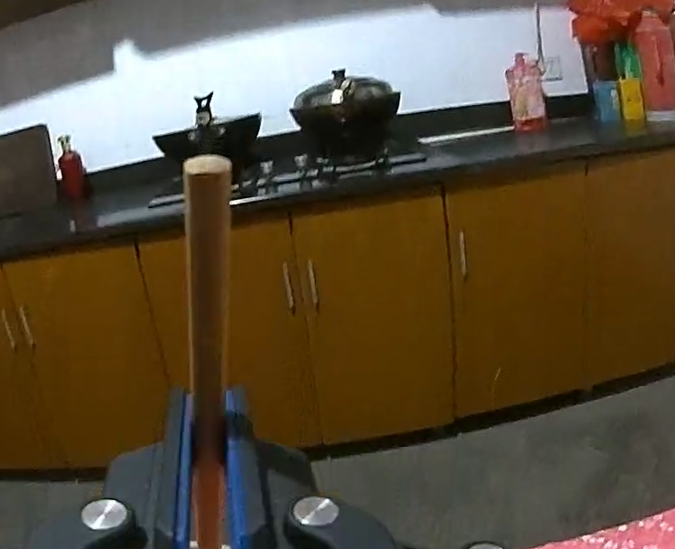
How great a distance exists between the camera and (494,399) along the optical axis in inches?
59.88

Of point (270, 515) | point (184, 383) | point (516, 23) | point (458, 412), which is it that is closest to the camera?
point (270, 515)

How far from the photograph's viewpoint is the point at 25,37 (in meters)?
1.61

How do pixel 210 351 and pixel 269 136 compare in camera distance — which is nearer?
pixel 210 351

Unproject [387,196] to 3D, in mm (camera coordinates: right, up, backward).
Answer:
(122, 183, -1320)

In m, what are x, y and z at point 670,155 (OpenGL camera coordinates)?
(0.985, 0.326, -1.370)

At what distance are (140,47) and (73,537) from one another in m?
1.90

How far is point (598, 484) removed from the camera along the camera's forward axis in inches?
48.93

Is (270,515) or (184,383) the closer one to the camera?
(270,515)

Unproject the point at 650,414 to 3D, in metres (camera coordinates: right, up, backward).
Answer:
(0.973, -0.408, -1.458)

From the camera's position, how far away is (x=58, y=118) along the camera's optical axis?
66.88 inches

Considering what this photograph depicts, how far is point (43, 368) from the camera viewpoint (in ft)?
4.44

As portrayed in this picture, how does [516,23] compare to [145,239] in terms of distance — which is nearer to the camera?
[145,239]

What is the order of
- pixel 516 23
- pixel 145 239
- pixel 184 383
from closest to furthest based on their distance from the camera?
pixel 145 239 < pixel 184 383 < pixel 516 23

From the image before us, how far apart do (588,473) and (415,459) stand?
49.2 centimetres

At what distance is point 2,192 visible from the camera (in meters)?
1.68

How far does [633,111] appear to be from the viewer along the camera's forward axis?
1.65m

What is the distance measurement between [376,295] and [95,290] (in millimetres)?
708

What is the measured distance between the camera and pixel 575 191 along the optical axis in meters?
1.37

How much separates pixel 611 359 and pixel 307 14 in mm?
1443

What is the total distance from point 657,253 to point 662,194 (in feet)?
0.56

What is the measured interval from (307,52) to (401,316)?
3.042ft

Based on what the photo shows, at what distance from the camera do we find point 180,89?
1.73m
